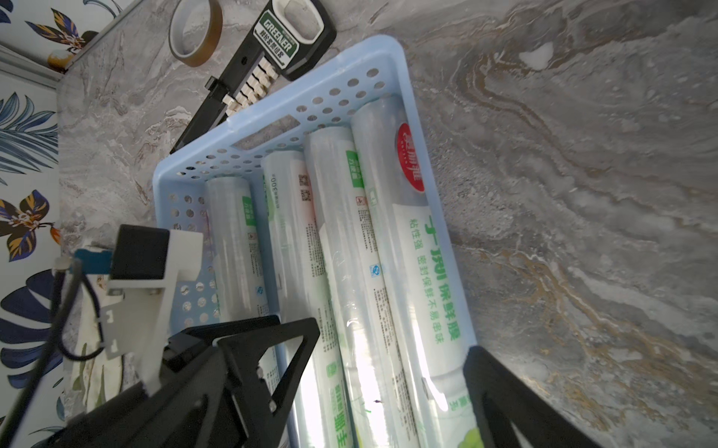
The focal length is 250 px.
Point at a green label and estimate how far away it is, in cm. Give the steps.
Pixel: (357, 181)
Edges: (350, 150), (358, 187)
Size in the image = √((358 - 350)² + (187 - 150)²) = 38 px
Physical size ≈ 3.0 cm
Distance = focal length · physical size / size in the image = 250 · 3.0 / 38 = 19.7 cm
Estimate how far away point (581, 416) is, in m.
0.173
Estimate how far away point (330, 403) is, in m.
0.208
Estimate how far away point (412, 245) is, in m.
0.177
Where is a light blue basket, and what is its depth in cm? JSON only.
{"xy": [322, 98], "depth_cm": 18.7}
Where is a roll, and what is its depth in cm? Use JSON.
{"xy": [385, 426], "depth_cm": 18.5}
